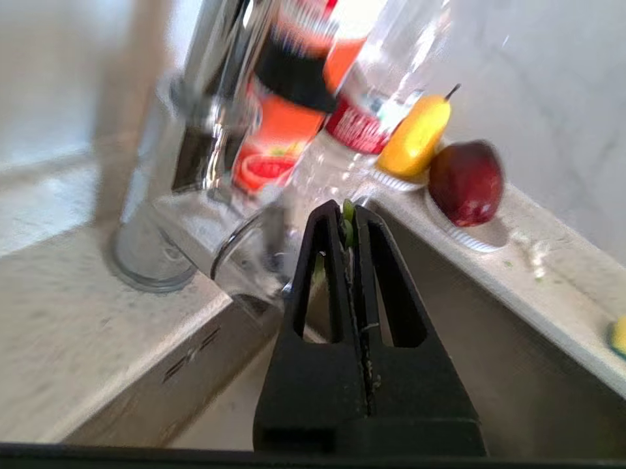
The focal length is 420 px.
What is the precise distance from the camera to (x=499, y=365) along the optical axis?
48.9 centimetres

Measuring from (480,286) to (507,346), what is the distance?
7.9 centimetres

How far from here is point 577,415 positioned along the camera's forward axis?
0.463m

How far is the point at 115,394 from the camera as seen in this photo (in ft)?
0.674

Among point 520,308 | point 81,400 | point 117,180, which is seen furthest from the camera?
point 520,308

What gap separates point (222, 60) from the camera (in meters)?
0.182

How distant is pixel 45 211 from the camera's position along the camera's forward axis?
0.740ft

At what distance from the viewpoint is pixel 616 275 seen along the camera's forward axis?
49.8cm

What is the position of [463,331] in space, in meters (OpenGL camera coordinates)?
(0.177, -0.114, -0.494)

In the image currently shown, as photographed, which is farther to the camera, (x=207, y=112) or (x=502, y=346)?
(x=502, y=346)

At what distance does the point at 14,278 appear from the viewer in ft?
0.704

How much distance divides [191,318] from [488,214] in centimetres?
33.6

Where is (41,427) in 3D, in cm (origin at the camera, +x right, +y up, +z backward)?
(-11.6, -8.3, -17.6)

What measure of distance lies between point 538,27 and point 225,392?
523 millimetres

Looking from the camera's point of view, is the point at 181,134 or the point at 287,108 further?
the point at 287,108

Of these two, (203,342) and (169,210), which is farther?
(203,342)

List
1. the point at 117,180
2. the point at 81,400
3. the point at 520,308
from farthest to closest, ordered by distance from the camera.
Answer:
the point at 520,308 → the point at 117,180 → the point at 81,400

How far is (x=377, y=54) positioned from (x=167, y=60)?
6.18 inches

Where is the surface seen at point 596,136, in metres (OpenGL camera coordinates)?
(0.311, 0.107, -0.460)

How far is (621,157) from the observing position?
45.6 centimetres

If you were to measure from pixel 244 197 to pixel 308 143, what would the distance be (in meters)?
0.106

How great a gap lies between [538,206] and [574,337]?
0.164 m

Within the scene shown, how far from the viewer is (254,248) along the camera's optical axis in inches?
7.94
